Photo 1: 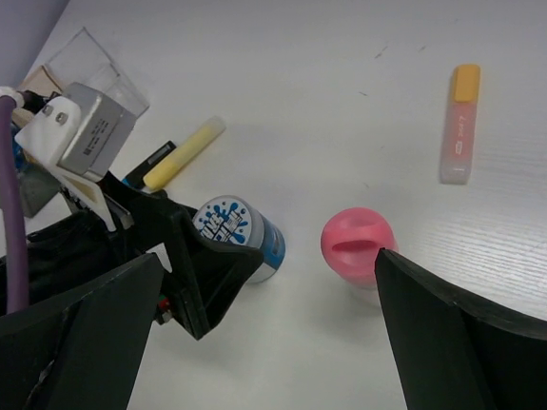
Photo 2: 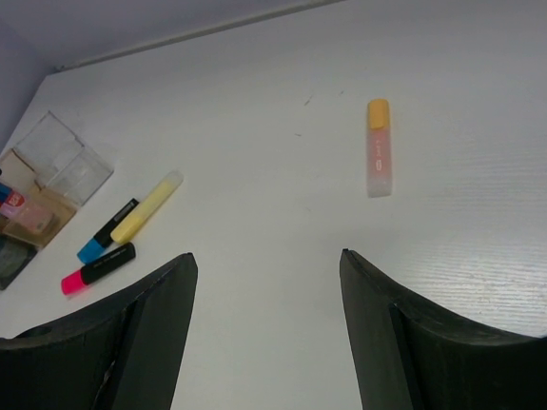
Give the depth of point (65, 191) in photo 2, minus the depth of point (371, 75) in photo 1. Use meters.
0.135 m
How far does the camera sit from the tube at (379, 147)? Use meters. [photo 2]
about 0.390 m
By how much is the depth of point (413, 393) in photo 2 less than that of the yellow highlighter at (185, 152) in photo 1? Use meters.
0.379 m
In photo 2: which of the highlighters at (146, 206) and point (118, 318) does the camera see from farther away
the highlighters at (146, 206)
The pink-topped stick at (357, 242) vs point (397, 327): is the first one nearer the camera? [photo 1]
no
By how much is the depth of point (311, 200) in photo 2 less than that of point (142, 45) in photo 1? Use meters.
0.183 m
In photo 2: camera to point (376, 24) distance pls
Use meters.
about 0.504 m
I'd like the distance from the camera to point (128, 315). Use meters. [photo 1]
about 0.117 m
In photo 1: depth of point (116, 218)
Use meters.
about 0.217 m
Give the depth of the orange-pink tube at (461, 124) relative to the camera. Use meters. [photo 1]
about 0.327 m
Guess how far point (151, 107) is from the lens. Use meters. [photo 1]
about 0.523 m
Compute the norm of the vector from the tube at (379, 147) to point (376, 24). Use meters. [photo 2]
about 0.218 m
